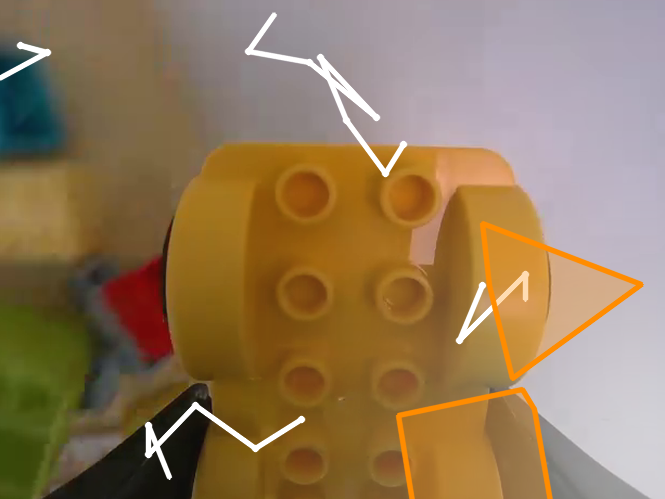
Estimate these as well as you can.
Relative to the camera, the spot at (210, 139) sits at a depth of 15.5 centimeters.
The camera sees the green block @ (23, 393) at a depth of 14.3 centimeters.
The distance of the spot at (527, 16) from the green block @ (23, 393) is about 21.3 centimeters.
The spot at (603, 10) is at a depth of 13.9 centimeters.
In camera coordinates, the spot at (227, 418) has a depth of 7.5 centimeters.
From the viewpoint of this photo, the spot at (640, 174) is 15.4 centimeters away.
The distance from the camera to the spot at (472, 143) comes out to 15.3 centimeters.
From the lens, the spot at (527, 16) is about 14.1 centimeters away.
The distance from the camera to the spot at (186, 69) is 14.8 centimeters.
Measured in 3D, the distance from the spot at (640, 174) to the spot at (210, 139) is 15.9 centimeters.
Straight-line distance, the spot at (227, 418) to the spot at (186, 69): 12.2 centimeters.
